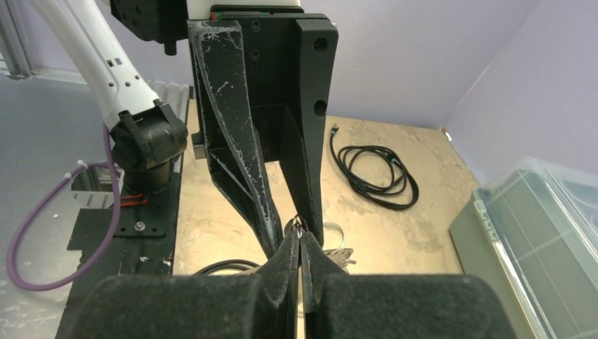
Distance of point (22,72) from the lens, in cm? About 57.3 cm
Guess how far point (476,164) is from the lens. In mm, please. About 828 mm
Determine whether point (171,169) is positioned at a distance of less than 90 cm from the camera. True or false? True
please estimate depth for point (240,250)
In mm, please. About 469 mm
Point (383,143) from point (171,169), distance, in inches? About 19.8 in
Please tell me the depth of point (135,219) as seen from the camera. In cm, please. About 44.4 cm
